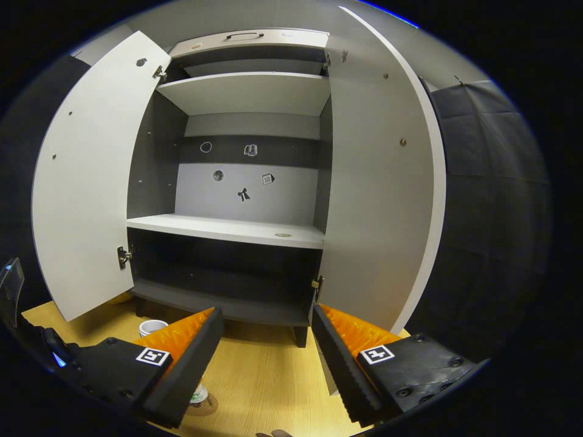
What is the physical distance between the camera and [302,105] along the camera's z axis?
53.2cm

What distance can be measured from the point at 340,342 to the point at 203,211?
62.0 centimetres

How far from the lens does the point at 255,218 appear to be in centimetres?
61.7

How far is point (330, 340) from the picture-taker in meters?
0.095

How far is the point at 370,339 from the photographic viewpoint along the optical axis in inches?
3.35

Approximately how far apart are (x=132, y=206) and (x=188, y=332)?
458 mm

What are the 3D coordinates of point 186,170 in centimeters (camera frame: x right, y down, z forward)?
(-35.7, -19.5, 58.6)

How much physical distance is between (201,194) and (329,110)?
0.502 metres

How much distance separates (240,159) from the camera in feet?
1.950

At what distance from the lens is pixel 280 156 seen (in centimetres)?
60.1

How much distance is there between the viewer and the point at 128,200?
0.356 m

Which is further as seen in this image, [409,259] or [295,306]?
[295,306]

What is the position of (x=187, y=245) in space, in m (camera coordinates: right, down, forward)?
(-0.368, 0.110, 0.621)

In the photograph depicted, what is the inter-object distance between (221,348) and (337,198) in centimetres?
47.6

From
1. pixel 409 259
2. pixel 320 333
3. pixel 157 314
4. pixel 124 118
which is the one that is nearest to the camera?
pixel 320 333

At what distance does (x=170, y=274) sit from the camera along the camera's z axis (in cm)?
50.8

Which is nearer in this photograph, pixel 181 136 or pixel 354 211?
pixel 354 211

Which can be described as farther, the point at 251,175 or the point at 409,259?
the point at 251,175

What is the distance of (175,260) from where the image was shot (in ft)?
2.005

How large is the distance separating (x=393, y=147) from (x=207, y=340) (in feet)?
0.793

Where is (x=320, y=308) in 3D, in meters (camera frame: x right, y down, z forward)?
(0.025, 0.078, 0.135)

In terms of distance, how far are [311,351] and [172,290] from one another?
42.3 cm

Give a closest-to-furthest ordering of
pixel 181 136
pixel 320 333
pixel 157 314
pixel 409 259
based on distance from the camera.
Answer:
pixel 320 333 → pixel 409 259 → pixel 157 314 → pixel 181 136
